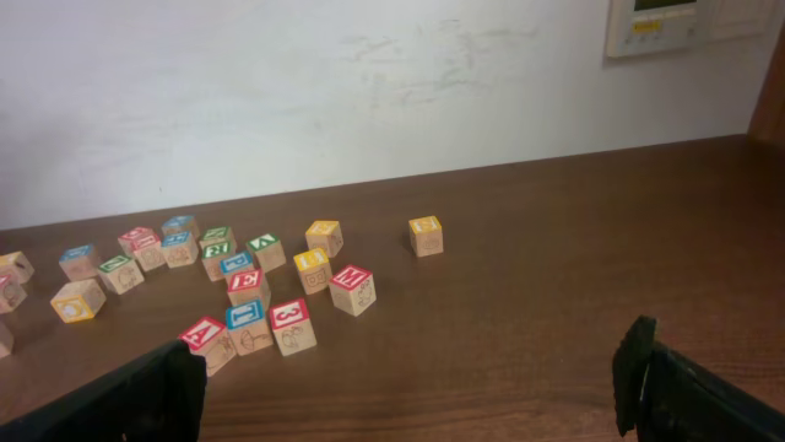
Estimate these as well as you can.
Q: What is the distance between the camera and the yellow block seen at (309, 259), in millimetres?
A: 400 mm.
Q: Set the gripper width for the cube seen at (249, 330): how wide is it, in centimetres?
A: 3.0 cm.
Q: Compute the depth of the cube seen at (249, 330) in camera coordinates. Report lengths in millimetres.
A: 328 mm.
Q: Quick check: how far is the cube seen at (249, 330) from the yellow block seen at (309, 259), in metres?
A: 0.096 m.
